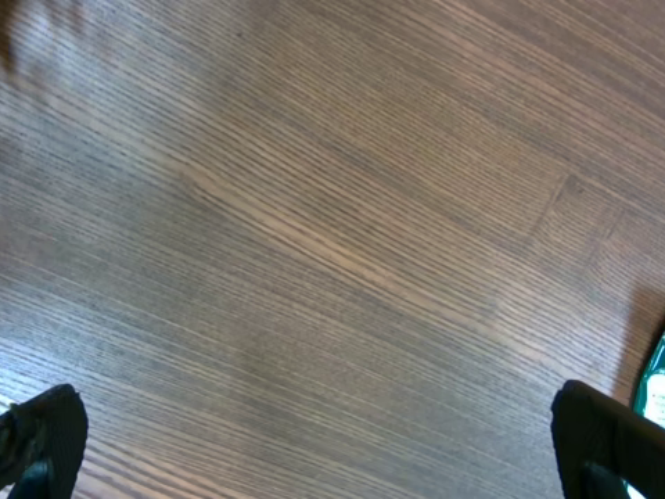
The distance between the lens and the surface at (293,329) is 22 centimeters.
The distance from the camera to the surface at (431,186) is 22 centimeters.
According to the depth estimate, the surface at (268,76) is 20 centimeters from the camera.
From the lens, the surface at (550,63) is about 22 centimeters away.
